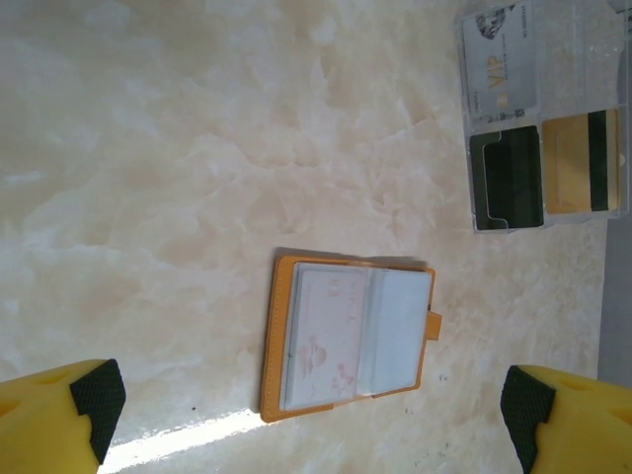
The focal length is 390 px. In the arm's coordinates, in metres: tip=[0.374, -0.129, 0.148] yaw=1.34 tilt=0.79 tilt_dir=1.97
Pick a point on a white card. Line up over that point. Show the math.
White card: at (502, 69)
Where the gripper would land: (147, 301)
Offset right in the picture ≈ 0.287 m
Offset up in the picture ≈ 0.179 m
Picture right, in the arm's axes = (cos(yaw), sin(yaw)) = (cos(1.34), sin(1.34)) = (0.229, 0.973)
Picture up, in the arm's axes = (-sin(yaw), cos(yaw)) = (-0.973, 0.229)
Move = offset right · picture right + offset up · picture up = 0.287 · (0.229, 0.973) + 0.179 · (-0.973, 0.229) = (-0.108, 0.320) m
Goal = tip + move = (0.374, -0.129) + (-0.108, 0.320) = (0.266, 0.191) m
Length of the move = √((-0.108)² + 0.320²) = 0.338 m
Lined up before moving (within 0.02 m)? 0.338 ≥ 0.02, so no
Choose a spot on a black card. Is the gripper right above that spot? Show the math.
Black card: at (507, 178)
Where the gripper would land: (147, 301)
Offset right in the picture ≈ 0.304 m
Offset up in the picture ≈ 0.086 m
Picture right, in the arm's axes = (cos(yaw), sin(yaw)) = (cos(1.34), sin(1.34)) = (0.229, 0.973)
Picture up, in the arm's axes = (-sin(yaw), cos(yaw)) = (-0.973, 0.229)
Move = offset right · picture right + offset up · picture up = 0.304 · (0.229, 0.973) + 0.086 · (-0.973, 0.229) = (-0.014, 0.315) m
Goal = tip + move = (0.374, -0.129) + (-0.014, 0.315) = (0.360, 0.186) m
Length of the move = √((-0.014)² + 0.315²) = 0.315 m
Lined up (within 0.02 m)? 0.315 ≥ 0.02, so no
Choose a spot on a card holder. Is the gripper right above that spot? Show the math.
Card holder: at (351, 336)
Where the gripper would land: (147, 301)
Offset right in the picture ≈ 0.132 m
Offset up in the picture ≈ -0.037 m
Picture right, in the arm's axes = (cos(yaw), sin(yaw)) = (cos(1.34), sin(1.34)) = (0.229, 0.973)
Picture up, in the arm's axes = (-sin(yaw), cos(yaw)) = (-0.973, 0.229)
Move = offset right · picture right + offset up · picture up = 0.132 · (0.229, 0.973) + (-0.037) · (-0.973, 0.229) = (0.066, 0.120) m
Goal = tip + move = (0.374, -0.129) + (0.066, 0.120) = (0.440, -0.009) m
Length of the move = √(0.066² + 0.120²) = 0.137 m
Lined up (within 0.02 m)? 0.137 ≥ 0.02, so no
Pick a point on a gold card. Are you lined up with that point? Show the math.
Gold card: at (583, 163)
Where the gripper would land: (147, 301)
Offset right in the picture ≈ 0.351 m
Offset up in the picture ≈ 0.098 m
Picture right, in the arm's axes = (cos(yaw), sin(yaw)) = (cos(1.34), sin(1.34)) = (0.229, 0.973)
Picture up, in the arm's axes = (-sin(yaw), cos(yaw)) = (-0.973, 0.229)
Move = offset right · picture right + offset up · picture up = 0.351 · (0.229, 0.973) + 0.098 · (-0.973, 0.229) = (-0.015, 0.364) m
Goal = tip + move = (0.374, -0.129) + (-0.015, 0.364) = (0.359, 0.235) m
Length of the move = √((-0.015)² + 0.364²) = 0.364 m
Lined up (within 0.02 m)? 0.364 ≥ 0.02, so no
